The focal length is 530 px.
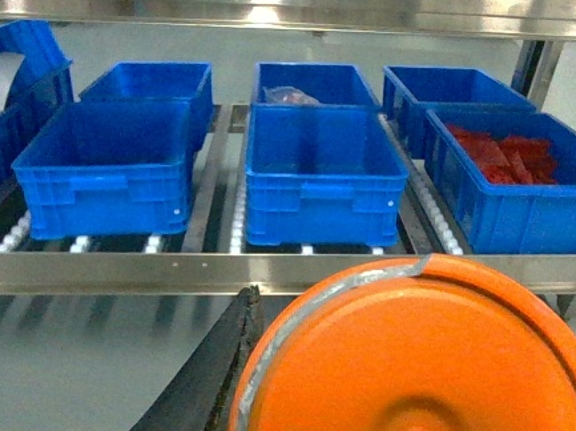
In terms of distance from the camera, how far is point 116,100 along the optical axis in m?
1.395

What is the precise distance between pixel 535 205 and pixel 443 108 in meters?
0.475

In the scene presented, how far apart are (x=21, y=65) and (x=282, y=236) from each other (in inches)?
35.66

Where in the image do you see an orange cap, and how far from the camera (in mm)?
(423, 410), 63 mm

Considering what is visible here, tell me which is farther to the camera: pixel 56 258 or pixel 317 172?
pixel 317 172

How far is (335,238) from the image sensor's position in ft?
3.657

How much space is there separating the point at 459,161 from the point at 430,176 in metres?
0.287

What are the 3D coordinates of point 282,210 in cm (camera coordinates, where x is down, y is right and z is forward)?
(-0.9, -1.1, 106.8)

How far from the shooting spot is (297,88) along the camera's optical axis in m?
1.828

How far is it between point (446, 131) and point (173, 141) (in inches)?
28.25

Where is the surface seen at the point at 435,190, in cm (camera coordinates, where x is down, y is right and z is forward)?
(-6.5, 39.4, 141.4)

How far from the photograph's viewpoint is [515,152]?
4.422 feet

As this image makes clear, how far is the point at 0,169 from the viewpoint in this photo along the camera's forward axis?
4.291ft

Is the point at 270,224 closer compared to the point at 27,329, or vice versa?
the point at 270,224

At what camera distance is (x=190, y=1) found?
0.741 metres

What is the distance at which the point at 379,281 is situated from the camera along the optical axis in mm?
66

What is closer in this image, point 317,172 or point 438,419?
point 438,419

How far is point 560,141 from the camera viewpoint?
136.7 centimetres
